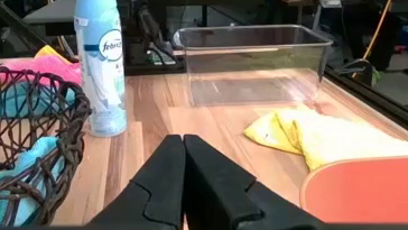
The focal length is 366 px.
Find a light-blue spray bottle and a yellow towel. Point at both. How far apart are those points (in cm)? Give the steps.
Light-blue spray bottle: at (102, 44), depth ≈ 46.7 cm
Yellow towel: at (335, 134), depth ≈ 46.1 cm
Offset across the image ≈ 31.8 cm
Depth offset = 46.7 − 46.1 = 0.6 cm
Straight-line distance = √(offset across the image² + depth offset²) = √(31.8² + 0.6²) = 31.8 cm
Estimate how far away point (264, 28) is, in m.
0.698
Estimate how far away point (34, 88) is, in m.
0.442
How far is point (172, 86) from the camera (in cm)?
69.5
